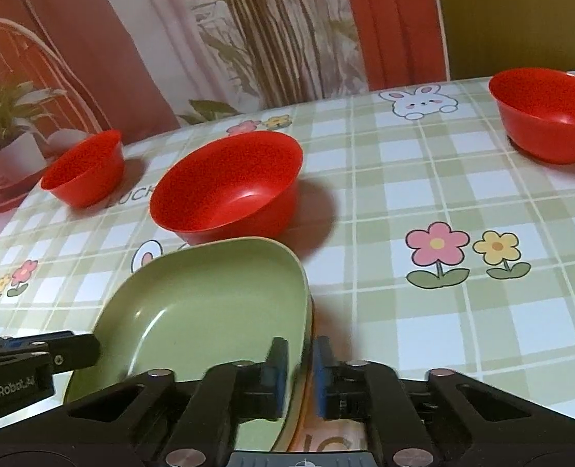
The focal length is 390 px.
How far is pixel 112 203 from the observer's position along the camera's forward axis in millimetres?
393

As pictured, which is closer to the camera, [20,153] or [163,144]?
[163,144]

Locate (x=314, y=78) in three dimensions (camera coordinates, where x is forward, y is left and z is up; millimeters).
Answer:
(464, -33, 197)

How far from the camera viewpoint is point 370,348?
0.189m

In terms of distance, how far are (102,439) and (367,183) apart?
10.11 inches

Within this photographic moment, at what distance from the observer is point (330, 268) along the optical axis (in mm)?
235

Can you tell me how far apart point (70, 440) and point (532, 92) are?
37.7 centimetres

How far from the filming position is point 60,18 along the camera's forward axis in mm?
392

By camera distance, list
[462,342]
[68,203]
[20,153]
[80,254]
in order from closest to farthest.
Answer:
[462,342] → [80,254] → [68,203] → [20,153]

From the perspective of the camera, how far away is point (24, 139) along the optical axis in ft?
1.768

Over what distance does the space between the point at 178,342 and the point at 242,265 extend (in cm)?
5.4

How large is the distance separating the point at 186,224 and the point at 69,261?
0.151 metres

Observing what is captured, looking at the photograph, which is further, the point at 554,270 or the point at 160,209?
the point at 160,209

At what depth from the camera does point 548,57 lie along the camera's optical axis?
1.266ft

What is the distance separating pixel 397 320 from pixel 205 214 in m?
0.175

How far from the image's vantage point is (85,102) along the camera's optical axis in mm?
498

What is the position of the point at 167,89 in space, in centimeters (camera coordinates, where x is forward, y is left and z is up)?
(48.9, 16.6, 19.8)

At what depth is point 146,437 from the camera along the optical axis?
0.063 m

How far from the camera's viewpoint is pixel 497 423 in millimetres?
58

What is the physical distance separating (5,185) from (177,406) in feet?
2.494

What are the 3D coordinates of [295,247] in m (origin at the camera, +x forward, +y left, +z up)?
(0.259, -0.005, -0.009)

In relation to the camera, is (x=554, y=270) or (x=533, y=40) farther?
(x=533, y=40)

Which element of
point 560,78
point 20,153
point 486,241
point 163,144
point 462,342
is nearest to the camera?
point 462,342
